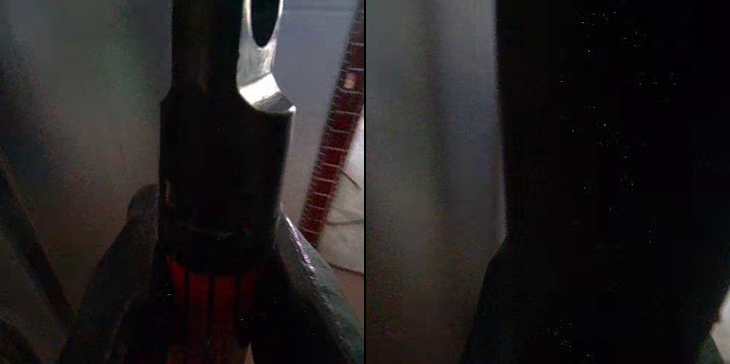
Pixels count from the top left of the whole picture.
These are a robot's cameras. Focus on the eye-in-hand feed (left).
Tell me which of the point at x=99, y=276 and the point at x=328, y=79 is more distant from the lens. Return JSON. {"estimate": "point at x=328, y=79"}
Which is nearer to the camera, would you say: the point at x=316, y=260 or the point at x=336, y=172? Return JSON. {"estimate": "point at x=316, y=260"}
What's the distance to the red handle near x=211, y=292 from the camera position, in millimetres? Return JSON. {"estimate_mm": 61}
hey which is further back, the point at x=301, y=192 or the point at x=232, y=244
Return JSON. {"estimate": "point at x=301, y=192"}
